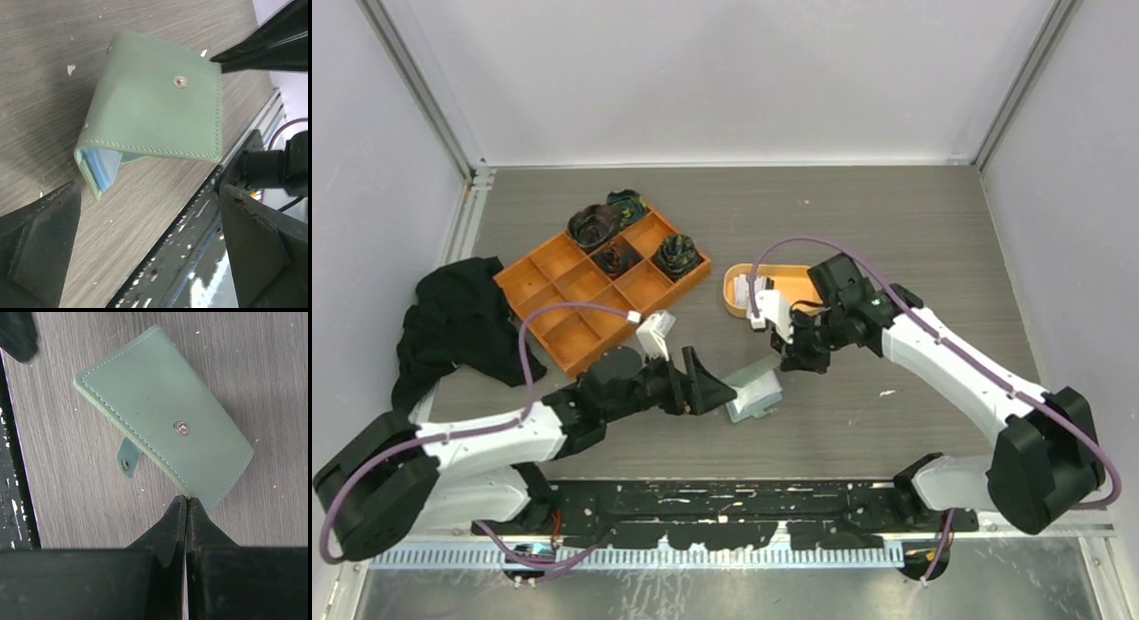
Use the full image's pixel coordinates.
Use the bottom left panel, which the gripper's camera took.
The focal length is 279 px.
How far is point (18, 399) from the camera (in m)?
0.24
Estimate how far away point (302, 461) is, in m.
0.24
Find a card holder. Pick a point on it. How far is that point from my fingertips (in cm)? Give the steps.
Where the fingertips would meet: pixel (185, 503), depth: about 14.9 cm
Card holder: pixel (163, 430), depth: about 13.5 cm
Ahead = object depth - fingertip depth = 13.5 - 14.9 = -1.4 cm
Right of the fingertips: about -1.0 cm
Down from the fingertips: about -3.7 cm
Distance = sqrt(ahead^2 + right^2 + down^2) = sqrt((-1.4)^2 + (-1.0)^2 + (-3.7)^2) = 4.1 cm
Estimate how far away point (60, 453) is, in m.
0.25
